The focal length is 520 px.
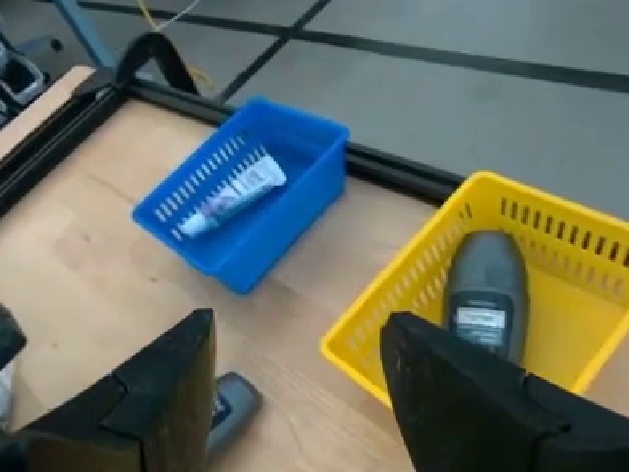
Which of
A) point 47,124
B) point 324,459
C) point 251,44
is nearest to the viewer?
point 324,459

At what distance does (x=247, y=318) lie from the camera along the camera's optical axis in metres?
0.38

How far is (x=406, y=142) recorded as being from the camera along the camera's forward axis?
166.1cm

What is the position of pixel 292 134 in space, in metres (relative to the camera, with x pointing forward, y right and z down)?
(0.444, -0.020, -0.086)

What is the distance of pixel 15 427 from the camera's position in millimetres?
378

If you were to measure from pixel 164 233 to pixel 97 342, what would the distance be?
0.353 ft

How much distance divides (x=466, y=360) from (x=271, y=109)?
1.269 ft

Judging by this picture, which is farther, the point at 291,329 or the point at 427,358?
the point at 291,329

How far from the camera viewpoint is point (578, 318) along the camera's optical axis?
1.042 ft

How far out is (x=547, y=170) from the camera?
1452 mm

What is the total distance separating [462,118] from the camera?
5.436 feet

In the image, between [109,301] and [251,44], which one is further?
[251,44]

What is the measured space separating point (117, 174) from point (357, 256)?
11.87 inches

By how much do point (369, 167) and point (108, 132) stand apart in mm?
352

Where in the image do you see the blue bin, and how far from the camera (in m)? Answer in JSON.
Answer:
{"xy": [231, 191], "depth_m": 0.439}

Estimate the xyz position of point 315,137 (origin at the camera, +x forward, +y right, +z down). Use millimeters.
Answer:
(422, -1, -79)

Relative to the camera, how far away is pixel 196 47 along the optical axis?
8.055 ft

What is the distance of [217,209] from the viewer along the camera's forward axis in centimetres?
43.2
